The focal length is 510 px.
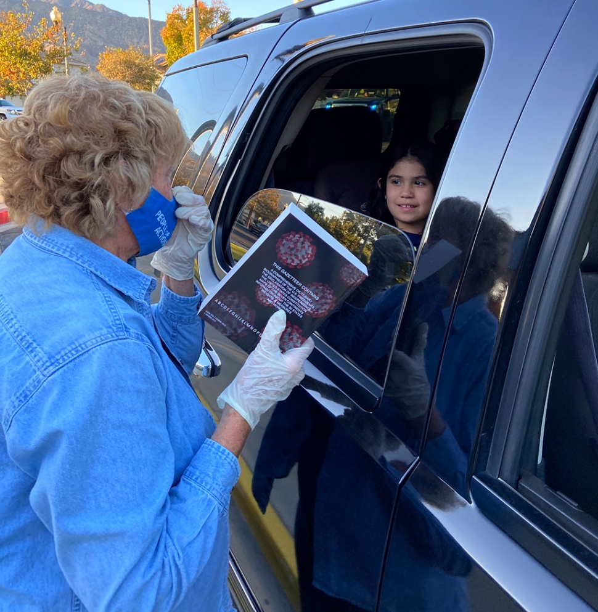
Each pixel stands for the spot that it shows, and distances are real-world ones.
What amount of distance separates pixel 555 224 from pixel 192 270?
1.08 meters

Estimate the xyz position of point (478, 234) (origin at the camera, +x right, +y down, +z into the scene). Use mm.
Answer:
(309, -123, 885)

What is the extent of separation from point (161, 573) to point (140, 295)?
1.65 ft

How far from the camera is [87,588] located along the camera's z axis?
2.79 feet

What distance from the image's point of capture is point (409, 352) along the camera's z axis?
0.99 meters

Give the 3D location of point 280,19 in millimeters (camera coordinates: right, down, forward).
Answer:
(-71, -1076, 1932)

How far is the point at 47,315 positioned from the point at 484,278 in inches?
28.8

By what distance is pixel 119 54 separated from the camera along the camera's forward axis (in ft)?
123

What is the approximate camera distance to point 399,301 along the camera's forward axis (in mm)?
1093

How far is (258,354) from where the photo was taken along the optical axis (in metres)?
1.19

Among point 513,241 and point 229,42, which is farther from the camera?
point 229,42

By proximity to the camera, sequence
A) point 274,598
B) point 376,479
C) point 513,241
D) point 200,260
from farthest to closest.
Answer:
point 200,260
point 274,598
point 376,479
point 513,241

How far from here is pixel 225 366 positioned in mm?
1641

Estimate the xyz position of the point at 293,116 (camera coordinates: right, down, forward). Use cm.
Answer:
(-2, -75, 203)

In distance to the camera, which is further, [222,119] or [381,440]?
[222,119]

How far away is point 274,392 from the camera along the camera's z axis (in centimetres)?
117

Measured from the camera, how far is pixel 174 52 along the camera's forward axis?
113 ft

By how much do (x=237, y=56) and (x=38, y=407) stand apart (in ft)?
5.69

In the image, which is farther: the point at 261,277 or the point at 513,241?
the point at 261,277

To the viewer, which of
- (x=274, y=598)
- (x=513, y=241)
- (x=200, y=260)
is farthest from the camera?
(x=200, y=260)

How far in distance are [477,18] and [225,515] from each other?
3.61 ft

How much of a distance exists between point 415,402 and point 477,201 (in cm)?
38

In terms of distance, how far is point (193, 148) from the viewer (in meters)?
2.33
